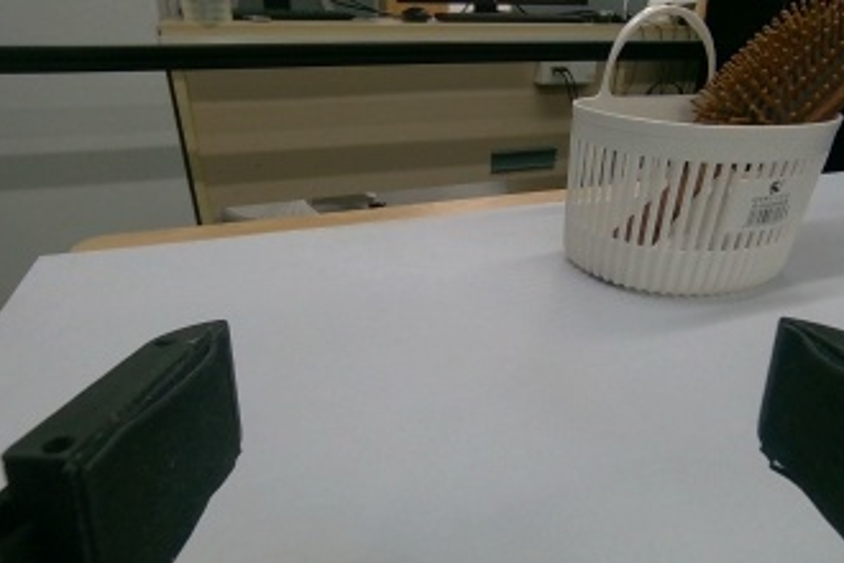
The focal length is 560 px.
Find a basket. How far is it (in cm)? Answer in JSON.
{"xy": [696, 193], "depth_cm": 30.1}
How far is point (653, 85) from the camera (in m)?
1.54
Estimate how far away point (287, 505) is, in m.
0.19
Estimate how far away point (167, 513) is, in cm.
7.0
